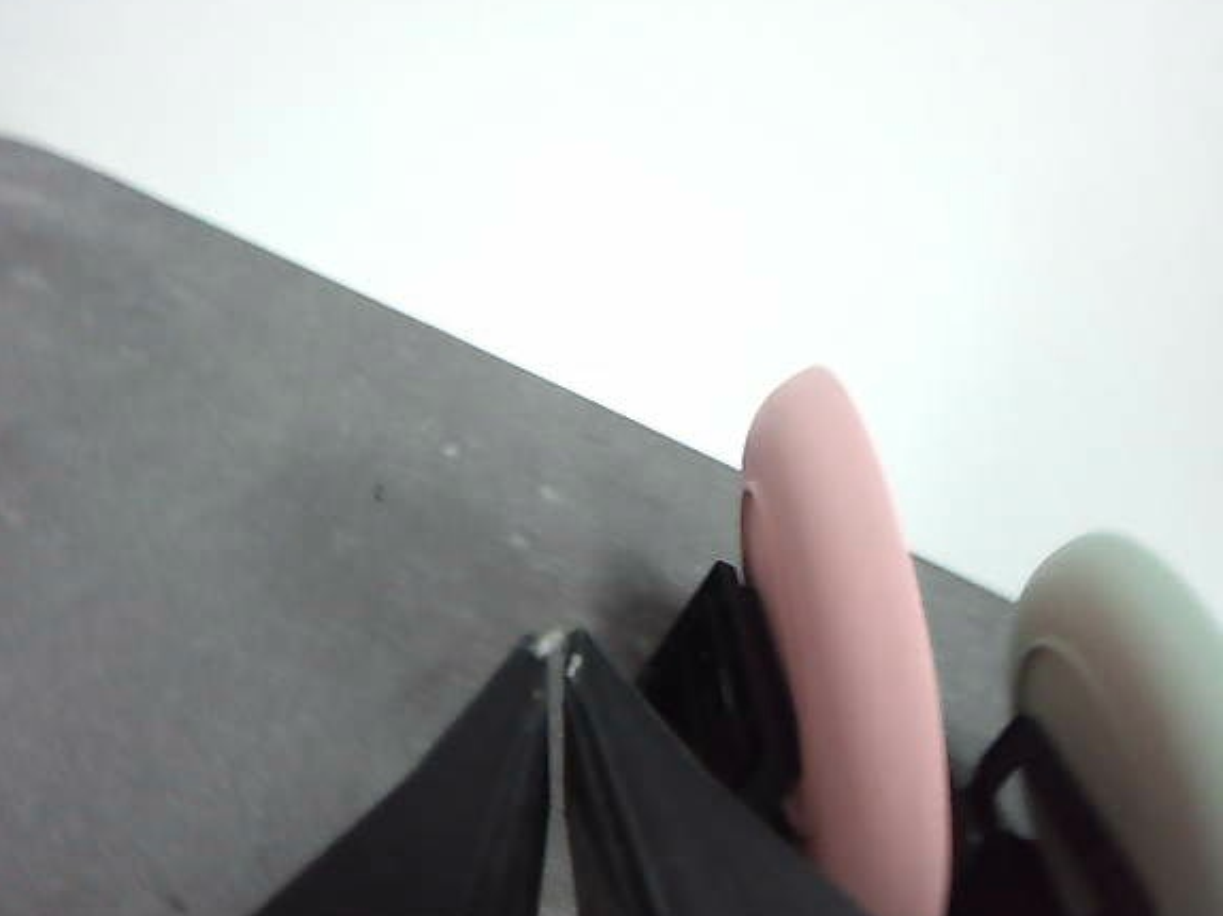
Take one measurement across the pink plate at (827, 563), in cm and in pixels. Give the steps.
Actual size ≈ 4.3 cm
Edge pixels: (785, 664), (927, 636)
Size in pixels = √((927 − 785)² + (664 − 636)²) = 145 px
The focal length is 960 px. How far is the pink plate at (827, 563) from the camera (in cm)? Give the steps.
Distance from the camera = focal length × actual size ÷ size in pixels = 960 × 4.3 ÷ 145 = 28.5 cm
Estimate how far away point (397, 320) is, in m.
0.71
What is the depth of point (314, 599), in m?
0.38
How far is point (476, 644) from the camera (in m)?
0.41
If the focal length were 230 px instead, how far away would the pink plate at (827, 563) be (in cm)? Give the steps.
Distance from the camera = focal length × actual size ÷ size in pixels = 230 × 4.3 ÷ 145 = 6.8 cm
